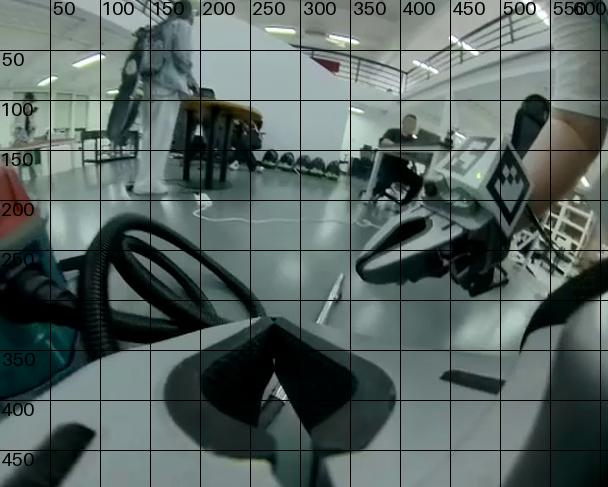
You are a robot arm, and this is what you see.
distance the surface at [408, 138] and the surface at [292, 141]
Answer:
256.8 centimetres
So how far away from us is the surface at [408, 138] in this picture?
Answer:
217.3 centimetres
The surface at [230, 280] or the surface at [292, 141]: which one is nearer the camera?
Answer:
The surface at [230, 280]
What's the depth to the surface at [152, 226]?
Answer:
37.8 centimetres
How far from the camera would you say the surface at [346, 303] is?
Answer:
69.7 centimetres
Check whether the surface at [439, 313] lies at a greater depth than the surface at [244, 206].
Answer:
No
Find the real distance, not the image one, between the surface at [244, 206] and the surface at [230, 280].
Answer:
91.6 centimetres
